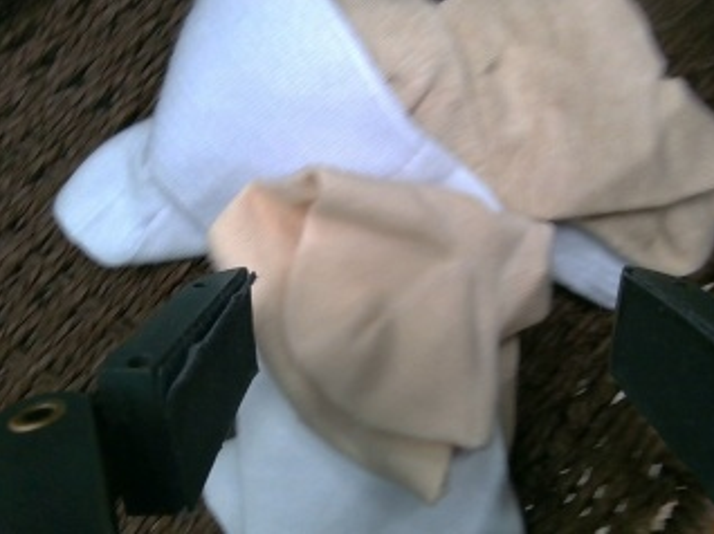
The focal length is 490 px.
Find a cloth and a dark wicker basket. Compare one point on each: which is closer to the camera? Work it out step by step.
Cloth: at (400, 292), depth ≈ 12.5 cm
Dark wicker basket: at (37, 70), depth ≈ 15.8 cm
Comparison: 12.5 < 15.8
Closer: cloth
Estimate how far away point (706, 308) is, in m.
0.08
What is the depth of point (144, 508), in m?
0.07
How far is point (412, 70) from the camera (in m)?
0.14
